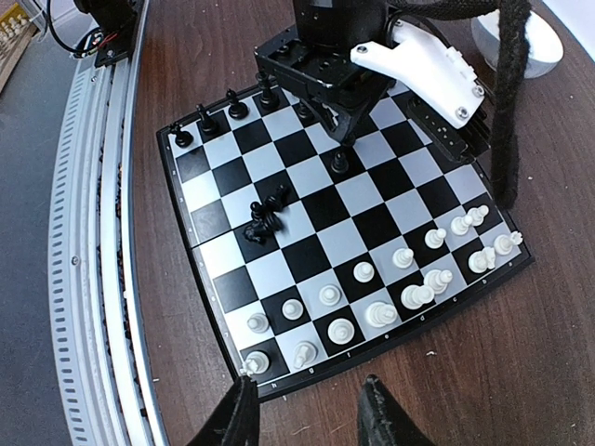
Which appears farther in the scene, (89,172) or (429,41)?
(89,172)

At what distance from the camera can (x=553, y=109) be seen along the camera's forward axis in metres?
0.29

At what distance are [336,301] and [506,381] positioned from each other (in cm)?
17.7

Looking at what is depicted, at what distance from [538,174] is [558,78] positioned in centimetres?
18.5

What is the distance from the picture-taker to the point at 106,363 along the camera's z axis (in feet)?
0.82

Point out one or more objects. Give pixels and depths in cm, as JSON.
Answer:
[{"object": "board", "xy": [371, 218], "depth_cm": 25.5}]

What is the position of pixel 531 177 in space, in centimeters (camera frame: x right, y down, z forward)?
(24.1, -4.5, 27.0)

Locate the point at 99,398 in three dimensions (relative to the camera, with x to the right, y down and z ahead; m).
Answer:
(-0.205, 0.179, 0.238)

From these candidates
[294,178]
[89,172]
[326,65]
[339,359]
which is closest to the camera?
[326,65]

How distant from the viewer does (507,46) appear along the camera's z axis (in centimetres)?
5.7

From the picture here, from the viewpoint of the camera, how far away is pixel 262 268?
0.25 meters

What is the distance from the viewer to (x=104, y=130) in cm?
34.1

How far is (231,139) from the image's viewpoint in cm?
29.1

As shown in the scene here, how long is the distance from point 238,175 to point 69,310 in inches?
9.38

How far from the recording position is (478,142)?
6.25 inches

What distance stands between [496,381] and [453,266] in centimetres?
11.7

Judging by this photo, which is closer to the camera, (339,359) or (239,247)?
(339,359)

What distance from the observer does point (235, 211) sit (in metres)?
0.27
